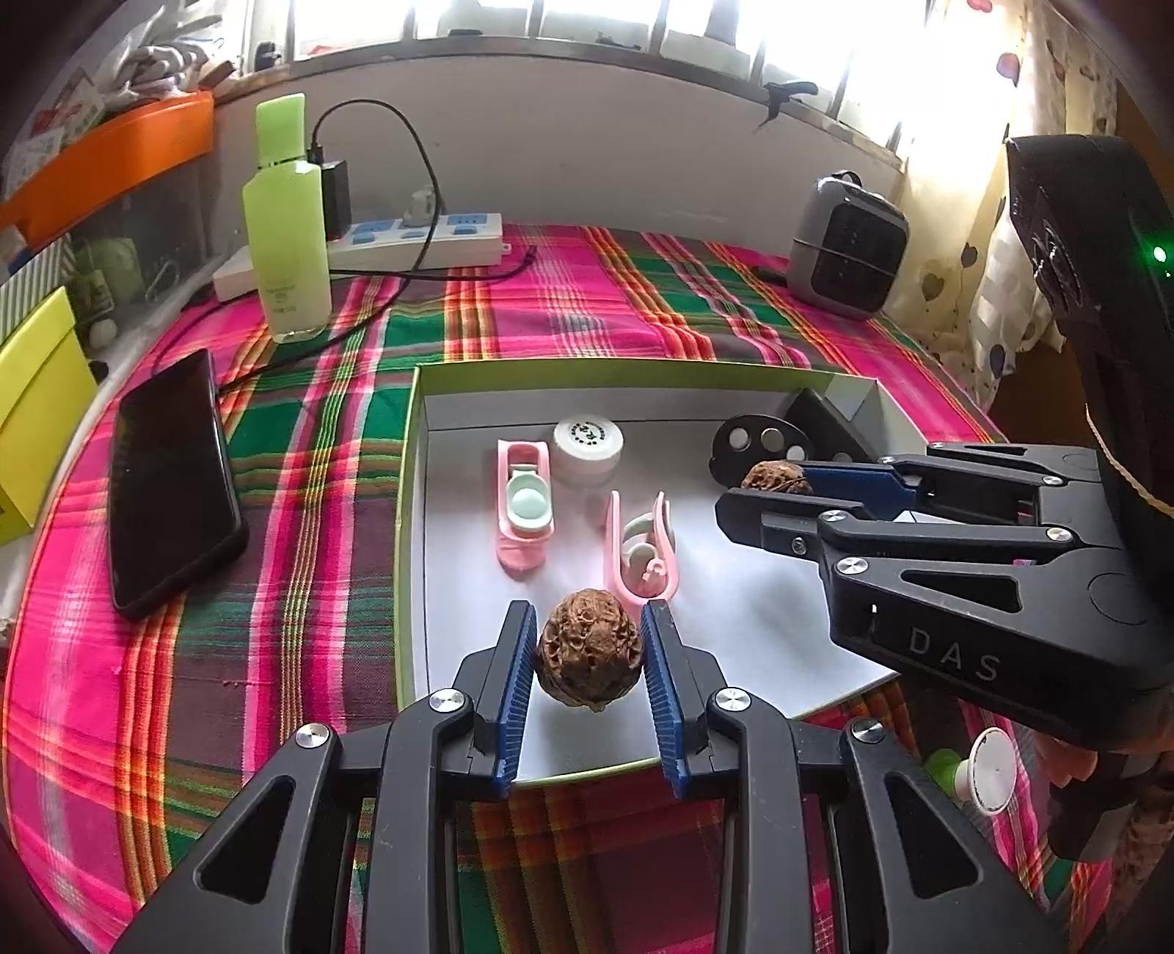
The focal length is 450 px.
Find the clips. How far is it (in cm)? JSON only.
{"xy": [522, 505], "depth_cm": 14.1}
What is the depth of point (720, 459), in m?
0.185
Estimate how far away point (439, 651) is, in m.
0.127
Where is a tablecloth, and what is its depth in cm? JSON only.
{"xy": [557, 293], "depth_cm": 28.6}
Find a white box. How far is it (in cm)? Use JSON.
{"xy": [733, 610], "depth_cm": 15.2}
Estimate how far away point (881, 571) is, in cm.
7.5
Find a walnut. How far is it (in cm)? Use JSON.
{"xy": [591, 649], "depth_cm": 10.0}
